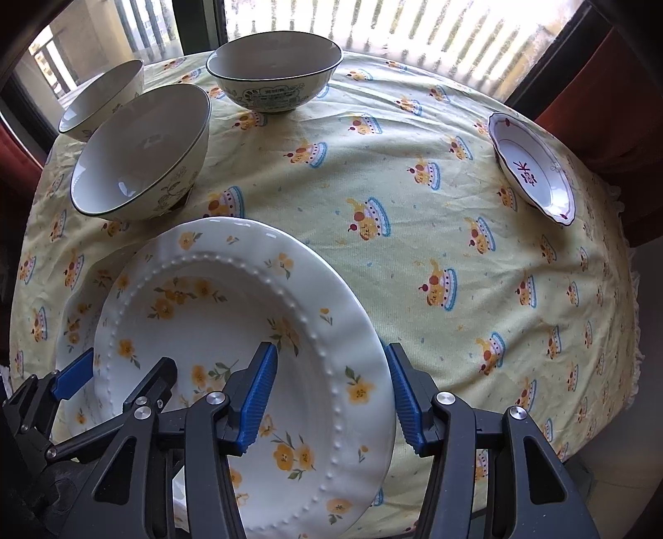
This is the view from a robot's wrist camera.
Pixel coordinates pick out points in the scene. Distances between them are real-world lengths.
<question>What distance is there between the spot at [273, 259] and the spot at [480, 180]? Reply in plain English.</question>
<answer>~252 mm</answer>
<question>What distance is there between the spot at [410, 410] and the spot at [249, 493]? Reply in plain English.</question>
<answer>~104 mm</answer>
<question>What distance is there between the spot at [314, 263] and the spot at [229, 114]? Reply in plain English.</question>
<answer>~221 mm</answer>
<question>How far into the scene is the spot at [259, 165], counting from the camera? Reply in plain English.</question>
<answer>Looks like 200 mm.</answer>
